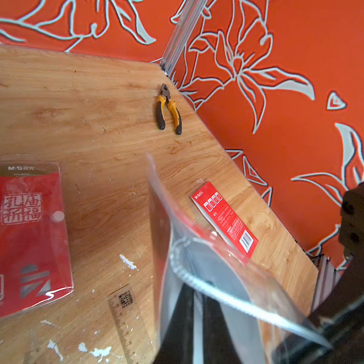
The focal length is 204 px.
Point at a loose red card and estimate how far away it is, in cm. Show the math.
Pixel: (224, 220)
Endpoints: (197, 188), (253, 253)
Size in the image = sqrt((253 - 197)^2 + (253 - 188)^2) = 86 px
Physical size ≈ 16.5 cm
Distance = focal length * physical size / size in the image = 204 * 16.5 / 86 = 39.1 cm
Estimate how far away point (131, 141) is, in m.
0.400
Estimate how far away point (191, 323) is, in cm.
7.2
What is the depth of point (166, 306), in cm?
9.9
